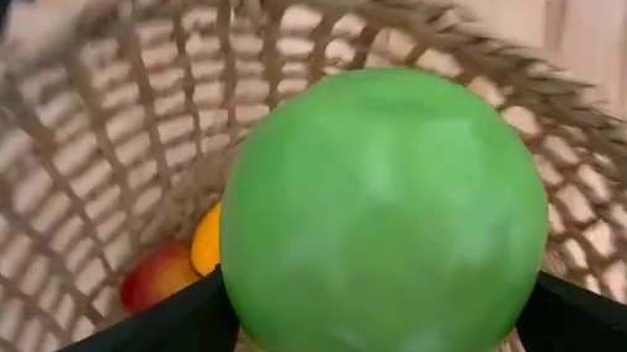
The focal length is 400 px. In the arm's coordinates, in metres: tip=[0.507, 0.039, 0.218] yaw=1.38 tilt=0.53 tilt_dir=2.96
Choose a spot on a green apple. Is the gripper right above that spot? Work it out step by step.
Green apple: at (382, 227)
Going straight down, the gripper lands at: (380, 276)
Error right in the picture ≈ -0.003 m
Error up in the picture ≈ 0.009 m
Picture right, in the arm's axes = (cos(yaw), sin(yaw)) = (cos(1.38), sin(1.38)) = (0.190, 0.982)
Picture up, in the arm's axes = (-sin(yaw), cos(yaw)) = (-0.982, 0.190)
Move = error right * picture right + error up * picture up = -0.003 * (0.190, 0.982) + 0.009 * (-0.982, 0.190) = (-0.009, -0.001) m
New position = tip + move = (0.507, 0.039) + (-0.009, -0.001) = (0.498, 0.038) m
Distance to move = sqrt((-0.009)^2 + (-0.001)^2) = 0.009 m
Lined up (within 0.02 m)? 0.009 < 0.02, so yes
